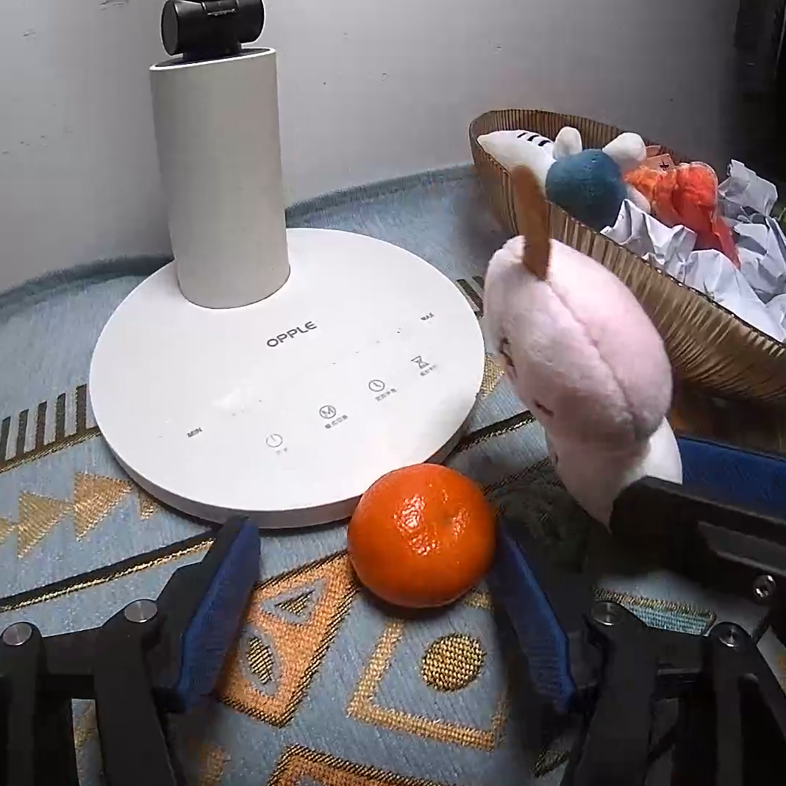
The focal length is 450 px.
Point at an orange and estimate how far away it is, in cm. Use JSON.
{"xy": [423, 523], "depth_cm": 10.6}
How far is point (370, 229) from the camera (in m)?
0.245
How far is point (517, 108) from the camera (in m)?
0.249
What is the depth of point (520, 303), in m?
0.082
